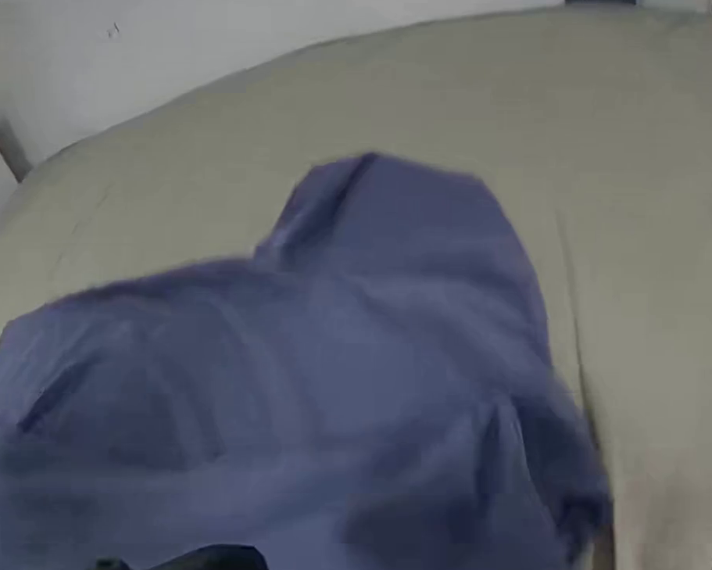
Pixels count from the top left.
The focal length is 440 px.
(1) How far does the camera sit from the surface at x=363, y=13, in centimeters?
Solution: approx. 96.4 cm
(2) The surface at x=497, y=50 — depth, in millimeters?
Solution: approx. 604 mm
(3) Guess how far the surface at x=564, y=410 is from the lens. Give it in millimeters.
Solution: approx. 187 mm
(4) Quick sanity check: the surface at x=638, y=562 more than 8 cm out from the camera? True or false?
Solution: true
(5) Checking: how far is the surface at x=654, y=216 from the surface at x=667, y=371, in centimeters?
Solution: approx. 12.8 cm
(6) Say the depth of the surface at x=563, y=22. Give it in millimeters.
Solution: approx. 684 mm
